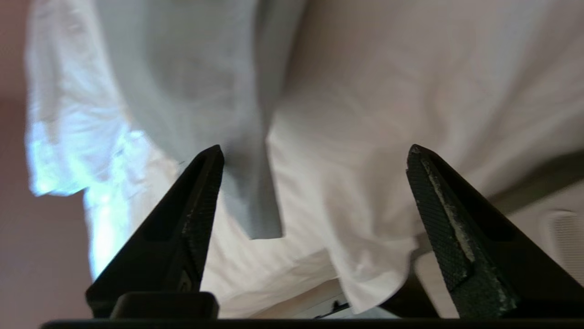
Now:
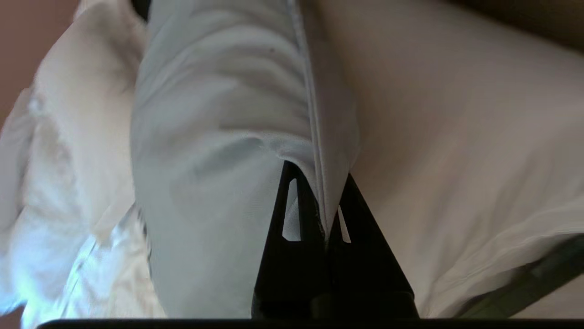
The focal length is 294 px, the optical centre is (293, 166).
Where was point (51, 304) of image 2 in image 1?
[106, 185]
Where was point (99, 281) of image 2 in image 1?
[136, 164]
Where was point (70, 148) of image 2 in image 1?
[86, 19]
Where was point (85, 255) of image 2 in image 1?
[122, 141]
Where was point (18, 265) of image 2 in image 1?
[67, 148]
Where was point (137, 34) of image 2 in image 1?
out of view
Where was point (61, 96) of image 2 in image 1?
out of view
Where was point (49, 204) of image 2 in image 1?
[80, 86]
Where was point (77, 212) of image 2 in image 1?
[107, 95]
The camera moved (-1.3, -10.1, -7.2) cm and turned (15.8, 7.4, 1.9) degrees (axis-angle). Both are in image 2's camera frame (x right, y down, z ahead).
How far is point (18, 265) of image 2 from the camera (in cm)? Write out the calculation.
In image 1: (67, 148)
Lens distortion: small
With the camera's turn undone = (67, 148) rotated by (-15.8, -7.4, -1.9) degrees = (-7, 243)
Parallax in x = -7 - 18 = -25 px
Pixels from centre = -7 - 293 = -300 px
Depth = (focal length * move right - pixels from centre * move ahead) / parallax = (294 * (-1.3) - (-300) * (-7.2)) / (-25) = (-382.2 - 2160) / (-25) = -2542.2 / (-25) = 101.7 cm
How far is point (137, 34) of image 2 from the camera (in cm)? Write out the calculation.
In image 1: out of view, so can't triangulate
Depth ~ 99.2 cm
